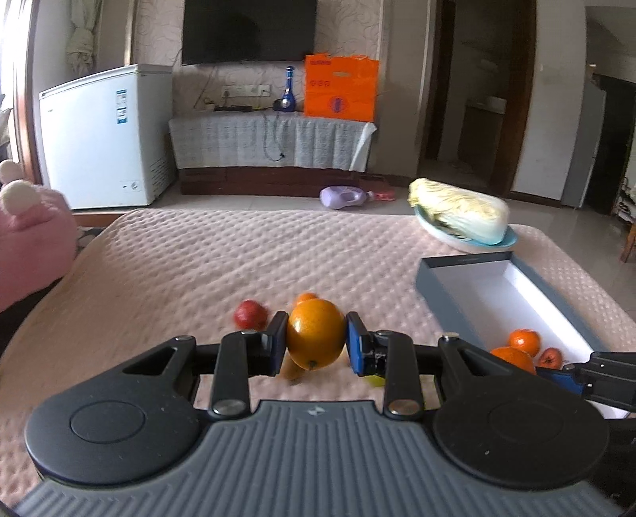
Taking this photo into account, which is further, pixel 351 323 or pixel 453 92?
pixel 453 92

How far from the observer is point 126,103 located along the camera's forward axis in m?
1.232

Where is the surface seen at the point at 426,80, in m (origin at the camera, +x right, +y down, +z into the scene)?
(0.794, -1.229, 1.814)

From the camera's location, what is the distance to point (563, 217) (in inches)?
88.60

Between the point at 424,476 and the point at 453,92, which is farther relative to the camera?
the point at 453,92

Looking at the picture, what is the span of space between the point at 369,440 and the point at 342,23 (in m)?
2.250

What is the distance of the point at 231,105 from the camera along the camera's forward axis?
184.9cm

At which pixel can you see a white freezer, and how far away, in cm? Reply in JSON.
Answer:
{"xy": [103, 135], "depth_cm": 129.6}

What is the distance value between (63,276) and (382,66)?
2.140 meters

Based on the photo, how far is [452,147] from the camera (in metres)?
3.277

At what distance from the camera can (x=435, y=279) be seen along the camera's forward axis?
318 millimetres

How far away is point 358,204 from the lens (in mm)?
1752

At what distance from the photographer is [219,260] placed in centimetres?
39.2

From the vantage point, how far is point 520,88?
1.886 meters

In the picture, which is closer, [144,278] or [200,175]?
[144,278]

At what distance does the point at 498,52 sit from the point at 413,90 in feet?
6.865

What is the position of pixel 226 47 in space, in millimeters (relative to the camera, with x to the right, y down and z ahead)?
(-617, -1366, 1603)

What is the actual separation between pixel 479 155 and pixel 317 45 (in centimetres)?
221.0
